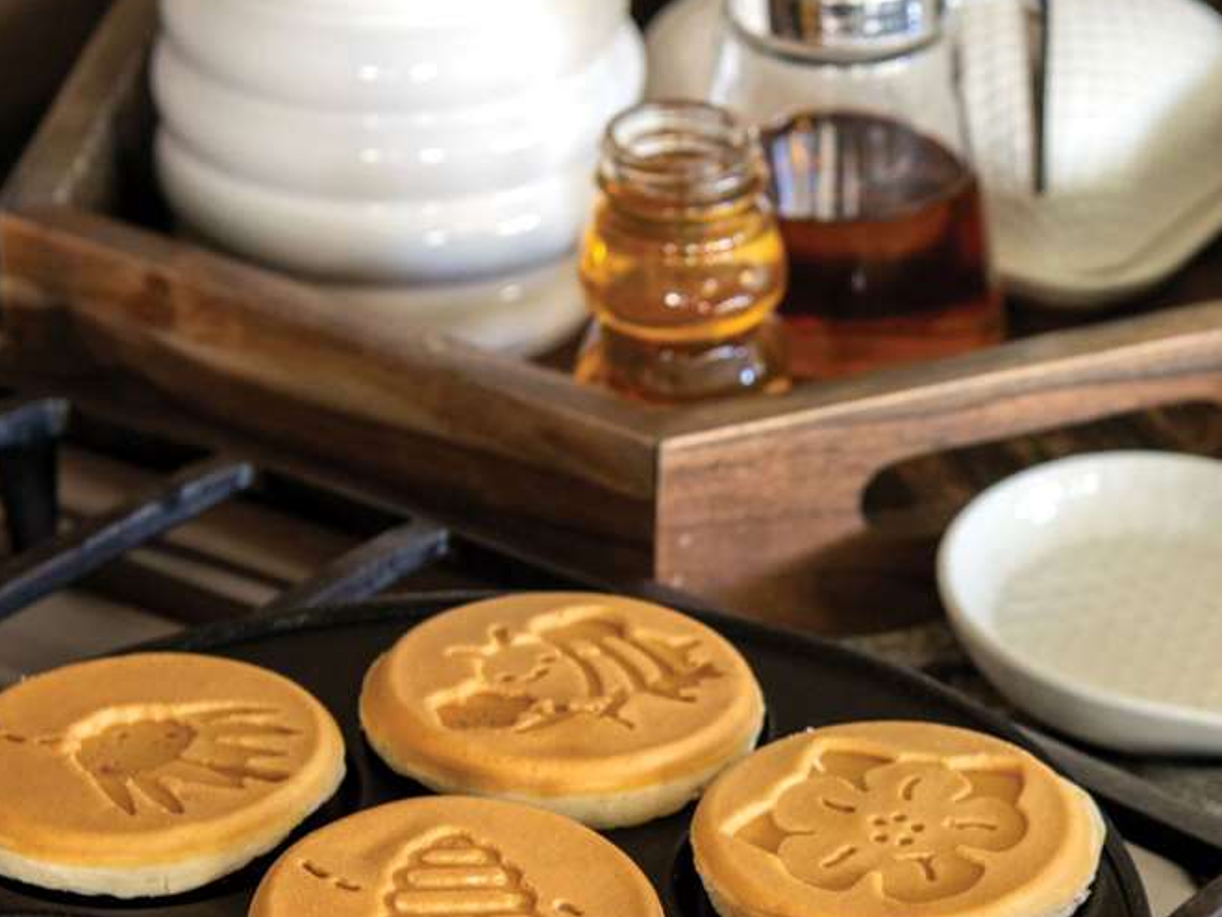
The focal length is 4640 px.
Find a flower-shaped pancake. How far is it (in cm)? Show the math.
Position in the image: (893, 843)
Edges: (693, 843), (1098, 847)
Span in pixels = sqrt((1098 - 693)^2 + (847 - 843)^2) = 405 px
Actual span ≈ 8.0 cm
Distance from the camera = focal length * actual span / span in pixels = 4640 * 8.0 / 405 = 91.7 cm
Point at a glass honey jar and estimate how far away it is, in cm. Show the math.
Position in the image: (682, 260)
Edges: (678, 100), (687, 399)
Span in pixels = sqrt((687 - 678)^2 + (399 - 100)^2) = 299 px
Actual span ≈ 6.9 cm
Distance from the camera = focal length * actual span / span in pixels = 4640 * 6.9 / 299 = 107.1 cm
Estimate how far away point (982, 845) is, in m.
0.920
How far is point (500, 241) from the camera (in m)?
1.140
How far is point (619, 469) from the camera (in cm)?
105.7
